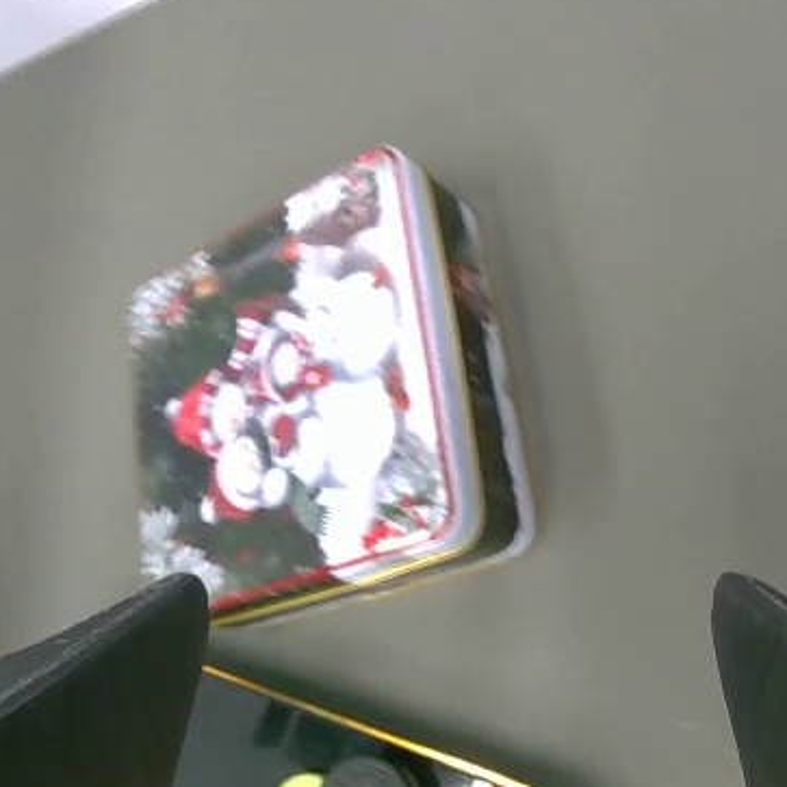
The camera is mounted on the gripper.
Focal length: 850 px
What's the 3D distance the tin at 332,447 to the tray at 254,736 (cm)?

16.4 cm

Give me the width of the tin at 332,447, please. (Unit: cm)

17.2 cm

Ranking the tray at 254,736 and the tin at 332,447 by distance from the camera, which comes out farther?

the tray

